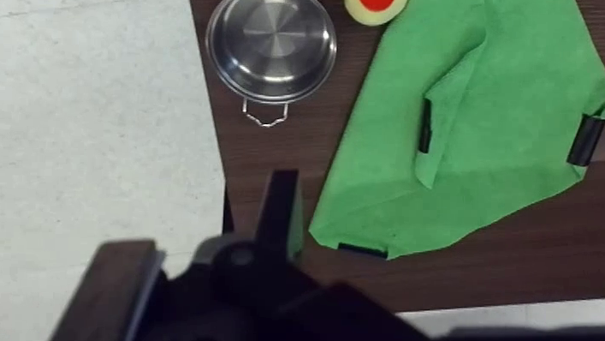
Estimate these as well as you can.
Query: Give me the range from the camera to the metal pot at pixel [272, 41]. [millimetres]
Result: About 521 mm.
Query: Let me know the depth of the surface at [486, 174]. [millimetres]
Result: About 576 mm.
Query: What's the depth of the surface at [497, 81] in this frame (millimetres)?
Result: About 527 mm.
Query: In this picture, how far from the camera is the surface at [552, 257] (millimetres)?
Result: About 618 mm.
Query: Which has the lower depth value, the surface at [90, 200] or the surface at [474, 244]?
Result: The surface at [474, 244].
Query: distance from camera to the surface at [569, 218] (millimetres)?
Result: About 593 mm.
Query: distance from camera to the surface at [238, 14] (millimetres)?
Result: About 507 mm.
